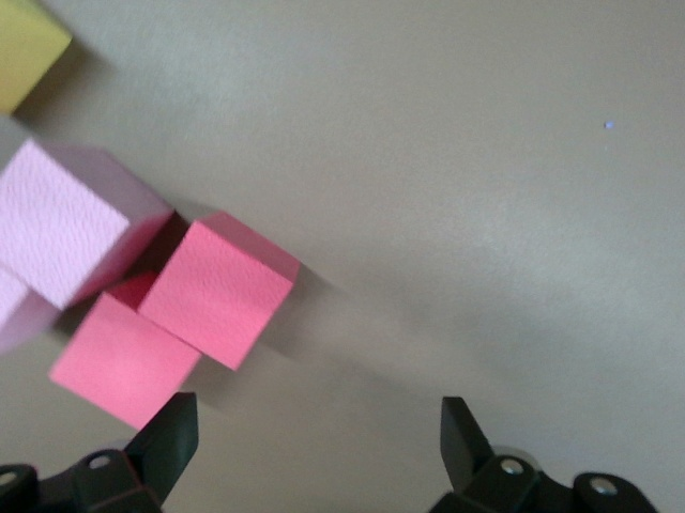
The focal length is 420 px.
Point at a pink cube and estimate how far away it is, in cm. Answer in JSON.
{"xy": [65, 220], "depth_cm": 20.3}
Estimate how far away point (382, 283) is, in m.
0.281
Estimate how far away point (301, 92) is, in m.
0.256
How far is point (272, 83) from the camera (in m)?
0.254
